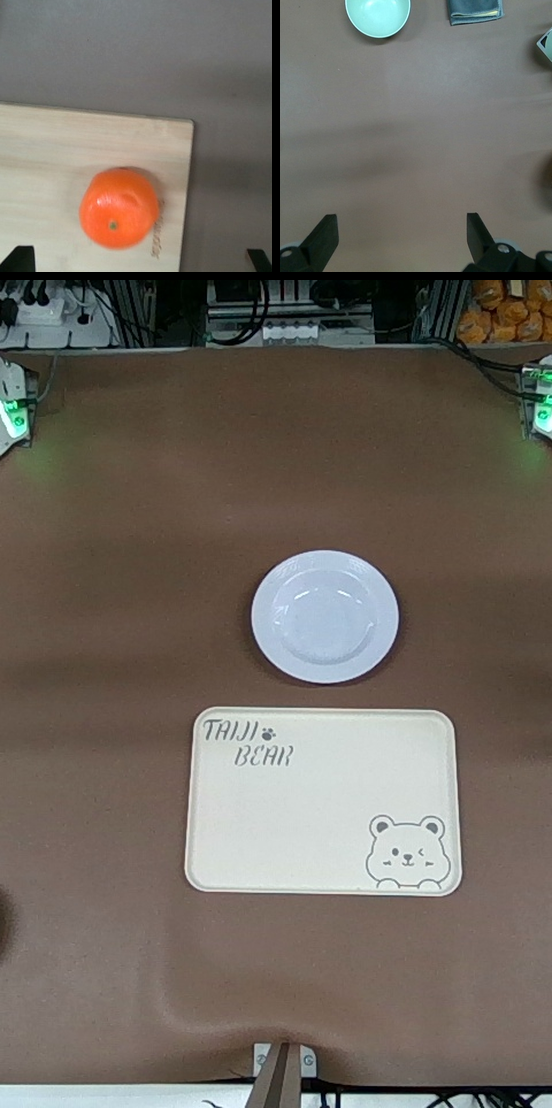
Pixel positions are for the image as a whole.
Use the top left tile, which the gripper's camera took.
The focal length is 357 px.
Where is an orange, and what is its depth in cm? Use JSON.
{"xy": [119, 207], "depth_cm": 31.2}
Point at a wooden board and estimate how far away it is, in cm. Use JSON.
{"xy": [22, 184], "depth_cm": 37.6}
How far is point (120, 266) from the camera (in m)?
0.395
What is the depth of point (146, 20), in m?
0.335
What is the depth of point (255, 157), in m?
0.361
